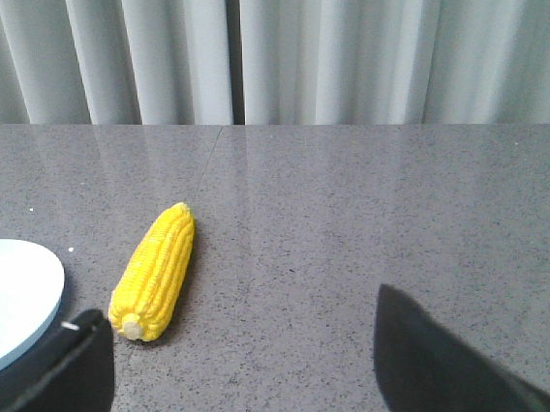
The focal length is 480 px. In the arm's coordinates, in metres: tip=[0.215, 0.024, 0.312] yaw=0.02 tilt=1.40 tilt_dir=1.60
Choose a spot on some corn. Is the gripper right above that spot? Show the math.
Corn: pixel (144, 297)
Spot straight below the gripper: below the picture
Gap right in the picture ≈ -0.088 m
Gap up in the picture ≈ 0.199 m
Picture right, in the arm's axes = (cos(yaw), sin(yaw)) = (cos(0.02), sin(0.02)) = (1.000, 0.020)
Picture up, in the arm's axes = (-sin(yaw), cos(yaw)) = (-0.020, 1.000)
Move = gap right * picture right + gap up * picture up = -0.088 * (1.000, 0.020) + 0.199 * (-0.020, 1.000) = (-0.092, 0.197) m
Goal = tip + move = (0.215, 0.024) + (-0.092, 0.197) = (0.123, 0.221) m
Length of the move = sqrt((-0.092)^2 + 0.197^2) = 0.217 m
Lined up (within 0.02 m)? 0.217 >= 0.02, so no
